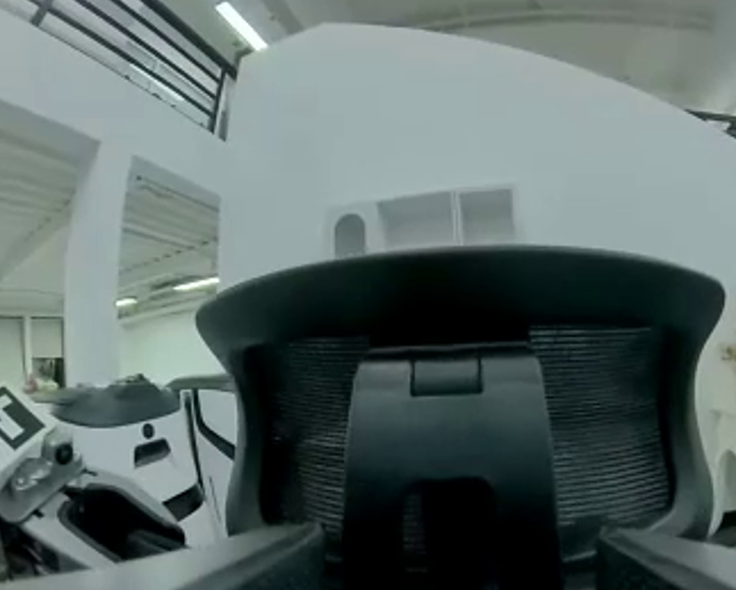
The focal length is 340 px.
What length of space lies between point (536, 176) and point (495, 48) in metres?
0.95

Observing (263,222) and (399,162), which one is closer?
(399,162)

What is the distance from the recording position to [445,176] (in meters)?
1.82

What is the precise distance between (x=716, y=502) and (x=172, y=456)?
2.60 meters

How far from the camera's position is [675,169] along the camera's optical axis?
1398 millimetres

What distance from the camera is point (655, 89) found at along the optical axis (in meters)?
4.26

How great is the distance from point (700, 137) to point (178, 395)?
314.1cm

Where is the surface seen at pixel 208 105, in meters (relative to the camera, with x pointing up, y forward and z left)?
(1.584, 2.792, 1.361)

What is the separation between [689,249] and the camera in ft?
4.33

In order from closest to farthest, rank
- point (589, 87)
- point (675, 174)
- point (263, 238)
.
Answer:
point (675, 174)
point (589, 87)
point (263, 238)

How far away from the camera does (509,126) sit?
1742mm

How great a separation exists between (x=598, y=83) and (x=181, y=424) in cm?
269.5

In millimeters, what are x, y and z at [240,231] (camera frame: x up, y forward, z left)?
(448, 2438, 880)

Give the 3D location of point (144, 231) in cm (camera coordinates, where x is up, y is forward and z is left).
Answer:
(71.9, 351.3, 233.1)

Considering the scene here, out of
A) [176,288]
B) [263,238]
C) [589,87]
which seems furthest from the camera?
[176,288]

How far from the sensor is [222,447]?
5.084 ft

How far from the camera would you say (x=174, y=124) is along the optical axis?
7.369 ft

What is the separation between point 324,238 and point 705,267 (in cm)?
203.6

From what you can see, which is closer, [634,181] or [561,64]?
[634,181]

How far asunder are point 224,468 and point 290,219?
1.46 m

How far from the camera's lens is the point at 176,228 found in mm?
3677

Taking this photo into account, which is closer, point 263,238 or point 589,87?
point 589,87

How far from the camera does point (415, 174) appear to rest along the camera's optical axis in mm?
1892
